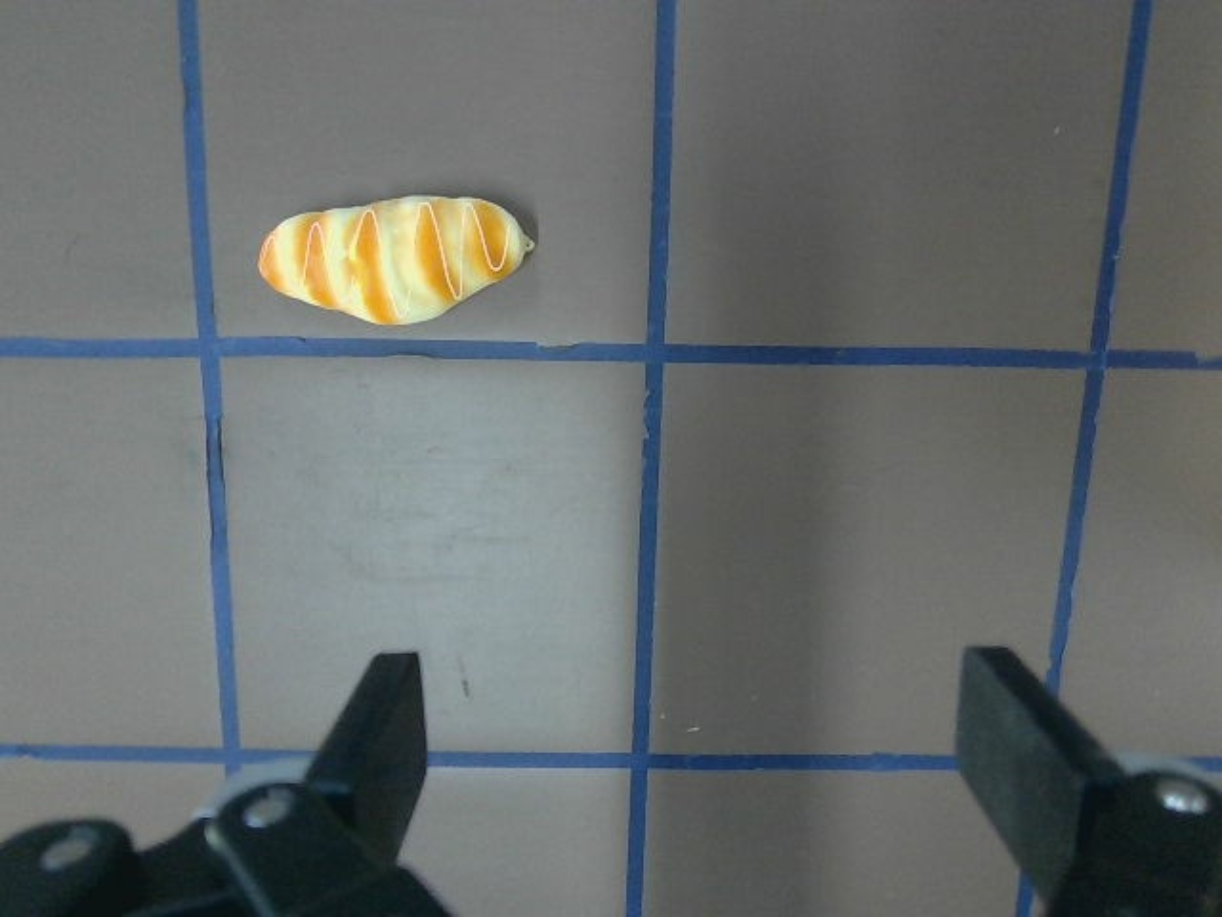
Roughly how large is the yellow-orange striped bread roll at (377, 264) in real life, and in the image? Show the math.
True size ≈ 13.5 cm
Opposite edges: (268, 282), (530, 240)
Apparent size = √((530 - 268)² + (282 - 240)²) = 265 px
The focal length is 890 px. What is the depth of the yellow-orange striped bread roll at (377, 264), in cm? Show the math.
Depth = focal length · true size / apparent size = 890 · 13.5 / 265 = 45.3 cm
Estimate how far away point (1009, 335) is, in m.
0.48
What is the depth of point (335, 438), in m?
0.49
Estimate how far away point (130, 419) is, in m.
0.49
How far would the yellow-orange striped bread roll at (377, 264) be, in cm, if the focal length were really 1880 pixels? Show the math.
Depth = focal length · true size / apparent size = 1880 · 13.5 / 265 = 95.8 cm
